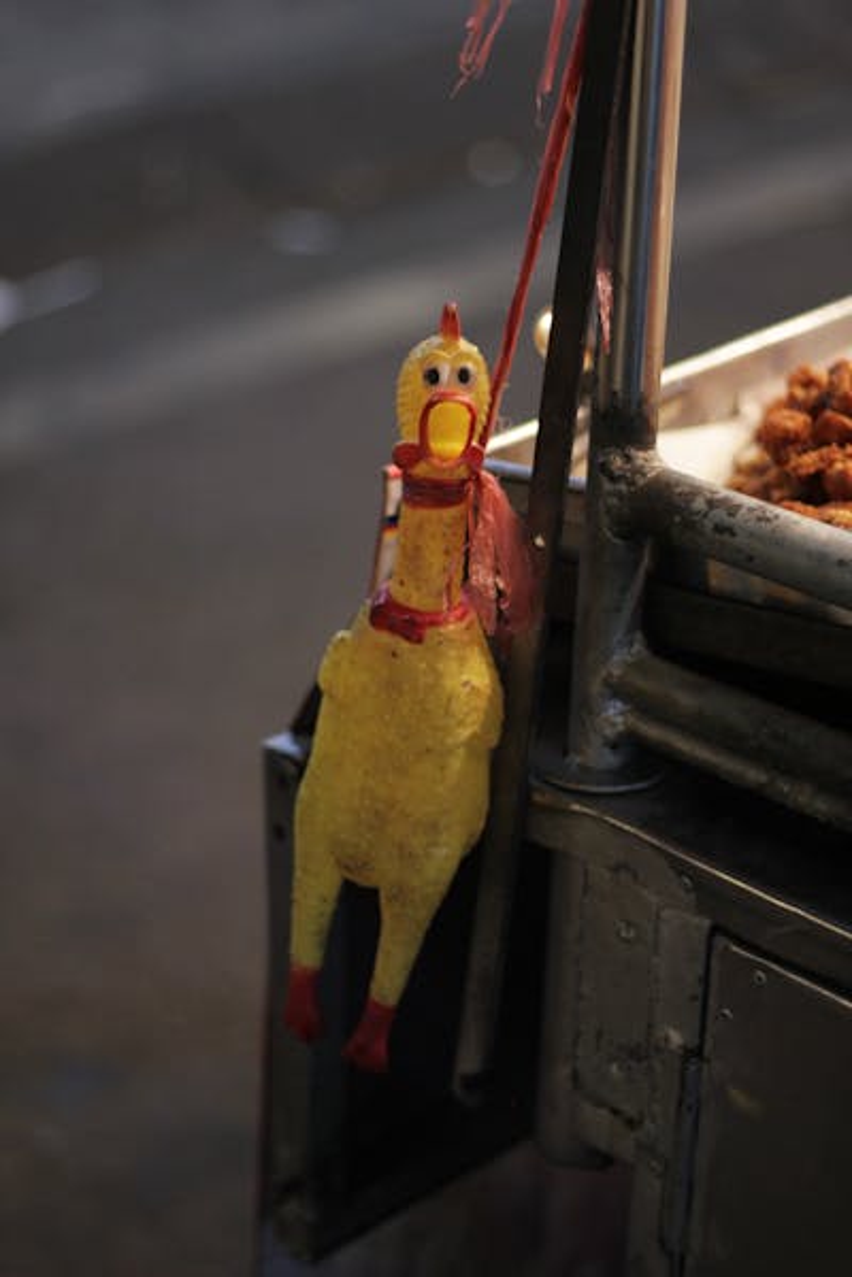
the rubber chicken toy seen at x=401, y=707 depth from viewpoint ... 113.1 centimeters
the spot at pixel x=599, y=735 distance to camera ... 115.9 centimeters
distance camera to the spot at pixel x=699, y=926 ... 112.5 centimeters
Euclidean the rubber chicken toy seen at x=401, y=707–the spot at pixel x=599, y=735 ... 8.5 centimeters
depth reading for the spot at pixel x=793, y=565 ... 107.6 centimeters
viewer distance to the spot at pixel x=784, y=533 ... 107.9 centimeters
